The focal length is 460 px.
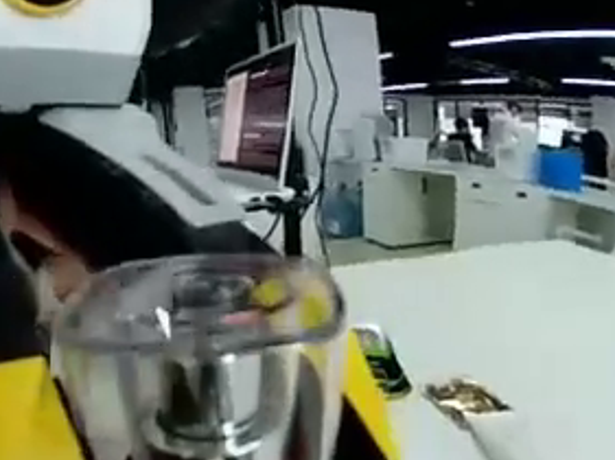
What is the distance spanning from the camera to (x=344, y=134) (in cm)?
442.3

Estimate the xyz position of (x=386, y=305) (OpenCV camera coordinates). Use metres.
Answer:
(0.105, 0.096, 0.598)

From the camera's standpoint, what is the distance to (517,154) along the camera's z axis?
9.173ft

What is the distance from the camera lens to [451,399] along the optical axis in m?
0.368

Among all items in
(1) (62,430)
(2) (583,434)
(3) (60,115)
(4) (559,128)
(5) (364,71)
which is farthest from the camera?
(4) (559,128)

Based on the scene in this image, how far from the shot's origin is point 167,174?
0.120m

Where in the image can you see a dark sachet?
[379,360]

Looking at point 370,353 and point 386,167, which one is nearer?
point 370,353

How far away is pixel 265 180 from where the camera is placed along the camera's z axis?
743 mm

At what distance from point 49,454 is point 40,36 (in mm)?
102

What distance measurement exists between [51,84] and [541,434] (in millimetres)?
387

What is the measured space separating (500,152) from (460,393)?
2907 mm

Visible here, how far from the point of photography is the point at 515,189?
8.720 ft

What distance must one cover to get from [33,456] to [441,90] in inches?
255.72

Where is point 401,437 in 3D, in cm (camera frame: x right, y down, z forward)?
(7.6, 15.1, 31.8)

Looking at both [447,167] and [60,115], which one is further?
[447,167]

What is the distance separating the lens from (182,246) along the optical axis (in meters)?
0.104

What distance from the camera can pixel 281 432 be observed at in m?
0.062
